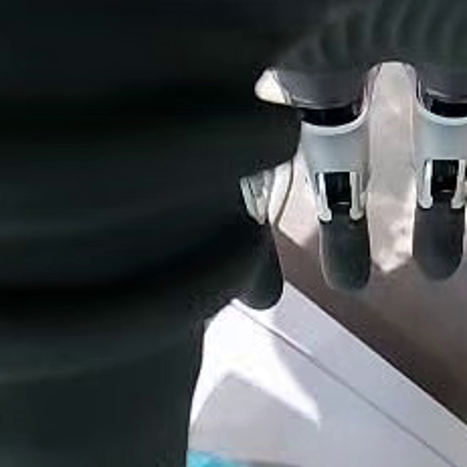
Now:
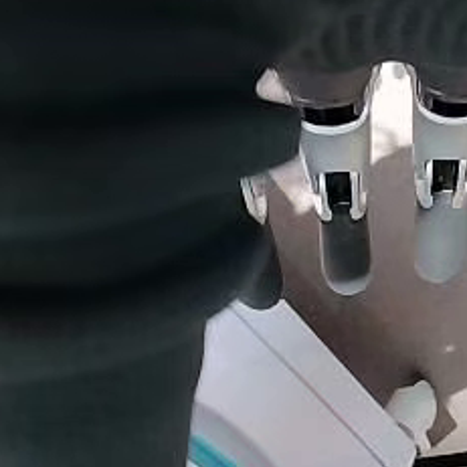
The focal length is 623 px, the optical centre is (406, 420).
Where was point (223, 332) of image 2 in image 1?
[338, 406]
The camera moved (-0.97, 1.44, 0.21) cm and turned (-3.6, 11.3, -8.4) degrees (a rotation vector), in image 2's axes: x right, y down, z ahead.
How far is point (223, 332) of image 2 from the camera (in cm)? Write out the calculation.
Same point in image 1: (338, 406)
Lens distortion: small
Without the rotation = (338, 406) rotated by (3.6, -11.3, 8.4) degrees = (215, 346)
Parallax in y = 346 − 332 = 14 px
Pixels from centre = 346 − 420 = -74 px
Depth = (focal length × move down − pixels from centre × move ahead) ÷ parallax = (623 × 1.44 − (-74) × 0.21) ÷ 14 = (897.12 − (-15.54)) ÷ 14 = 912.66 ÷ 14 = 65.2 cm
